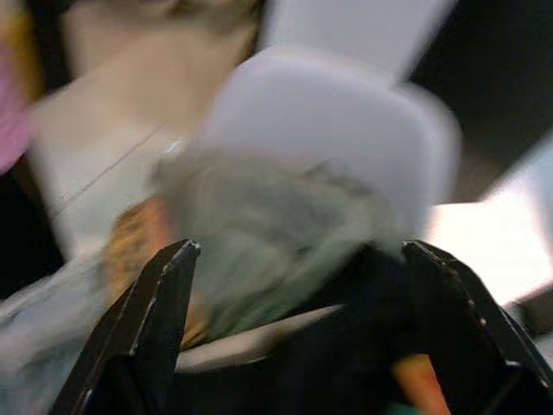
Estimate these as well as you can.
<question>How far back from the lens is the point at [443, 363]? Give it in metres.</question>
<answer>about 0.085 metres</answer>
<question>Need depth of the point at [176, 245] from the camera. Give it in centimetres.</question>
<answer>about 10.5 centimetres</answer>
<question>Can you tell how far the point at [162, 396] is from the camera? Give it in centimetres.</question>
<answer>about 7.9 centimetres</answer>
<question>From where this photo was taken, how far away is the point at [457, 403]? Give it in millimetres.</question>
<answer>about 79 millimetres</answer>
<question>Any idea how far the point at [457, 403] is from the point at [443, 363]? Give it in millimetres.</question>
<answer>about 9 millimetres</answer>
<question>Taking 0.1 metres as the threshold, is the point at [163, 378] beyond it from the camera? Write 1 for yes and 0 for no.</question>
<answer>0</answer>
